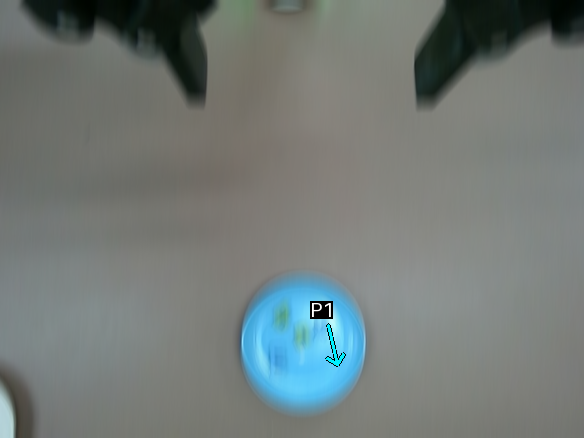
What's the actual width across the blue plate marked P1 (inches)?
7.9 inches
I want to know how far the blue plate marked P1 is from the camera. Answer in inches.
22.7 inches
